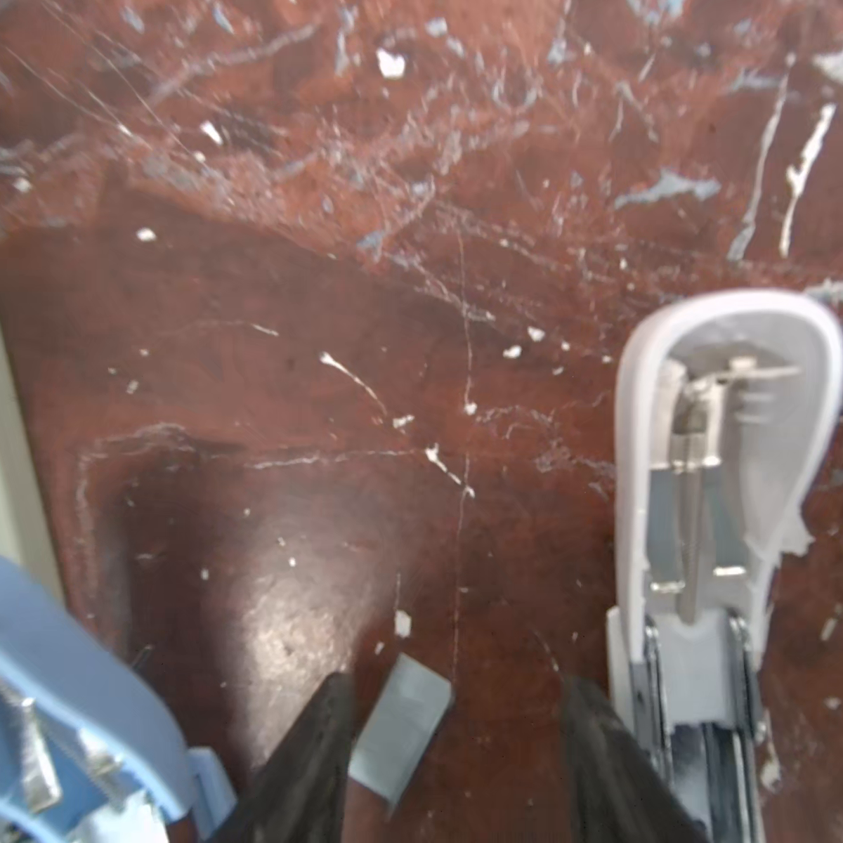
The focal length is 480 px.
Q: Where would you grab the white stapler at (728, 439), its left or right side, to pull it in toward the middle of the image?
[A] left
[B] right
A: A
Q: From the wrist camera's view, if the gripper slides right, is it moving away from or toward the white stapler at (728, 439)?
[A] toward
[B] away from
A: A
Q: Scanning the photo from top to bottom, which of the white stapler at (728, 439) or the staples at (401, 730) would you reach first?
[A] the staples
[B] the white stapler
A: B
